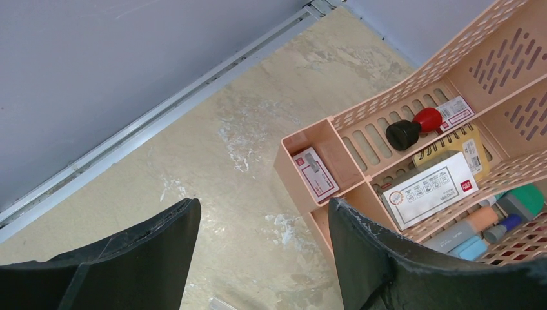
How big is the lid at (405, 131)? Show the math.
Real size ≈ 4.6 cm
Endpoints: (389, 142), (418, 123)
Size in the image = √((418 − 389)² + (142 − 123)²) = 35 px
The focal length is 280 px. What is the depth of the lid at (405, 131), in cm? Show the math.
Distance from the camera = focal length × real size ÷ size in the image = 280 × 4.6 ÷ 35 = 36.8 cm
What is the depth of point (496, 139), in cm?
41.4
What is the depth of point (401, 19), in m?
0.46
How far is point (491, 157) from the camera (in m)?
0.42
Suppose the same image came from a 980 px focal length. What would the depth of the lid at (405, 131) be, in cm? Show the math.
Distance from the camera = focal length × real size ÷ size in the image = 980 × 4.6 ÷ 35 = 128.8 cm
